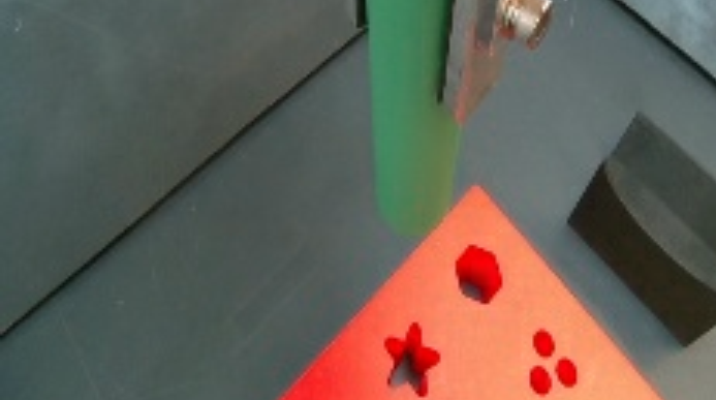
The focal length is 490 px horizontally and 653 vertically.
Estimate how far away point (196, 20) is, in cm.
41.1
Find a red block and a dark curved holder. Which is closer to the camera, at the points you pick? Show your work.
Red block: at (475, 342), depth ≈ 33.1 cm
Dark curved holder: at (655, 249), depth ≈ 36.9 cm
Depths: 33.1 < 36.9
Closer: red block
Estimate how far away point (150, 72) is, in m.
0.393
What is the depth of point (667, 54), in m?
0.538
